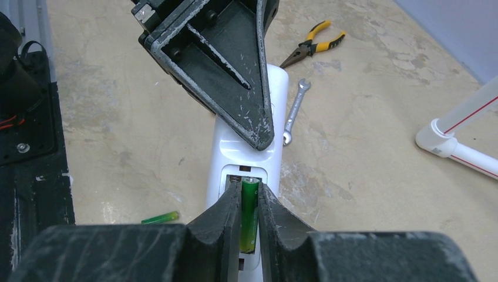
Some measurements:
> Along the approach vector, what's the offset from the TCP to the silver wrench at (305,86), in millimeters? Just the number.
286
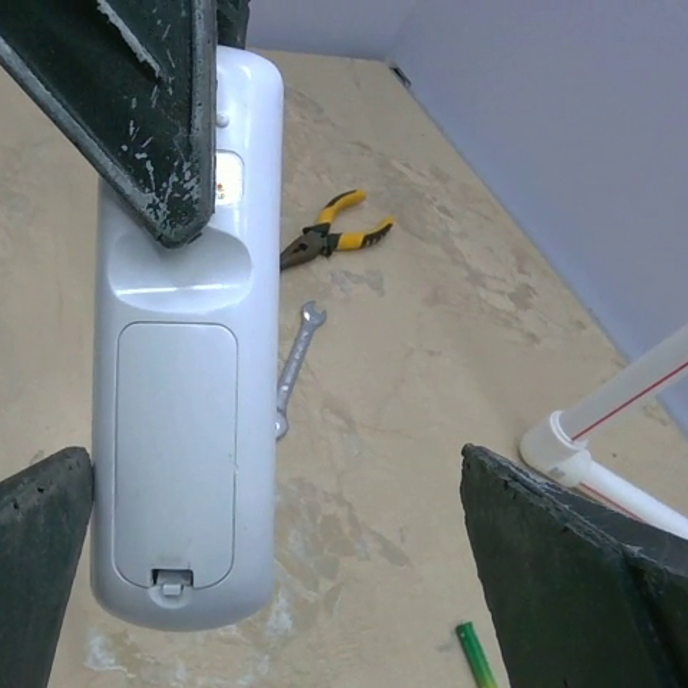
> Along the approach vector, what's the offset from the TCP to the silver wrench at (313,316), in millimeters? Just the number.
282
